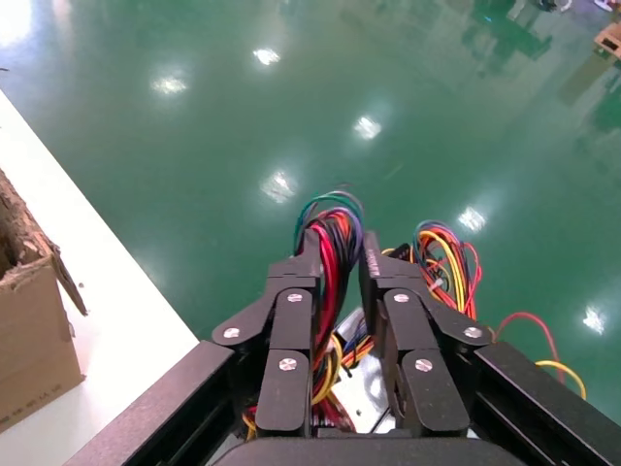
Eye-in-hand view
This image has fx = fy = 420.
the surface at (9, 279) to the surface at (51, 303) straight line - 6cm
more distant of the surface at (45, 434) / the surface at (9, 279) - The surface at (45, 434)
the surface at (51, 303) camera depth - 37cm
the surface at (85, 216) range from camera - 67cm
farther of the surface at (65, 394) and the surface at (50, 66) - The surface at (50, 66)
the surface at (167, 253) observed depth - 75cm
